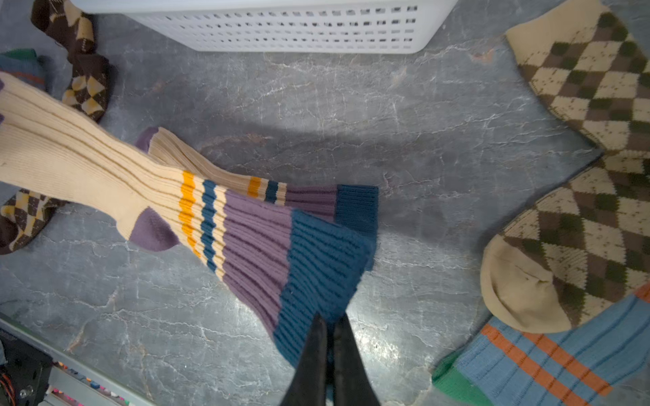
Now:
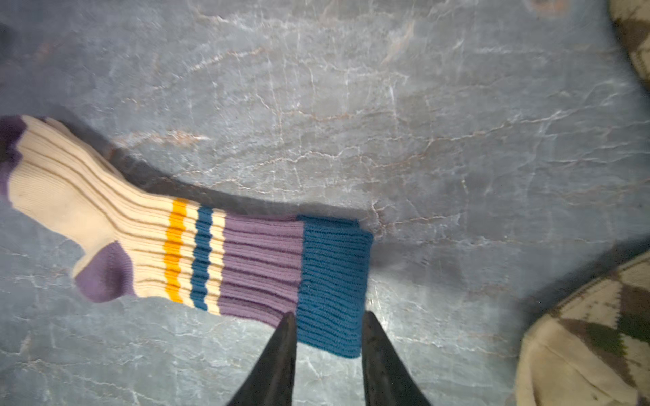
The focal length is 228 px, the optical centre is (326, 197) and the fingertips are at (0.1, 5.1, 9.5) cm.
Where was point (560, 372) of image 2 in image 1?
[506, 269]
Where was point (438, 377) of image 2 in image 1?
[432, 289]
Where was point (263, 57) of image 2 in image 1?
[312, 87]
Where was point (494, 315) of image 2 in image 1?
[466, 242]
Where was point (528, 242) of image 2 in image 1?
[483, 193]
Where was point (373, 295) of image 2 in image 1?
[386, 235]
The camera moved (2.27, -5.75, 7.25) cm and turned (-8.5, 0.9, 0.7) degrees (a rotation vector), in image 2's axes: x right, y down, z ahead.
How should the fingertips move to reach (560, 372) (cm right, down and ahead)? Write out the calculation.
Match in image 1: (506, 269)
Lens distortion: small
With the camera's turn undone = (506, 269) rotated by (8.5, -0.9, -0.7) degrees = (495, 231)
Shift in y = 231 - 372 = -141 px
Pixels from centre = 231 - 197 = 34 px
Depth = (focal length × move down - pixels from centre × move ahead) / shift = (228 × (-5.75) - 34 × 7.25) / (-141) = (-1311 - 246.5) / (-141) = -1557.5 / (-141) = 11.0 cm
Right of the camera ≈ 11.3 cm
Down from the camera ≈ 7.9 cm
From the fingertips = (right, down, depth) - fingertips = (11.3, 7.9, 11.0) - (0.1, 5.1, 9.5) = (11.2, 2.8, 1.5) cm
Would the fingertips close on that exact spot? no
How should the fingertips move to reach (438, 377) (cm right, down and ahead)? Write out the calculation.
Match in image 1: (432, 289)
Lens distortion: small
With the camera's turn undone = (432, 289) rotated by (8.5, -0.9, -0.7) degrees = (424, 250)
Shift in y = 250 - 377 = -127 px
Pixels from centre = 250 - 197 = 53 px
Depth = (focal length × move down - pixels from centre × move ahead) / shift = (228 × (-5.75) - 53 × 7.25) / (-127) = (-1311 - 384.25) / (-127) = -1695.25 / (-127) = 13.3 cm
Right of the camera ≈ 6.5 cm
Down from the camera ≈ 9.8 cm
From the fingertips = (right, down, depth) - fingertips = (6.5, 9.8, 13.3) - (0.1, 5.1, 9.5) = (6.4, 4.7, 3.8) cm
Would the fingertips close on that exact spot? no
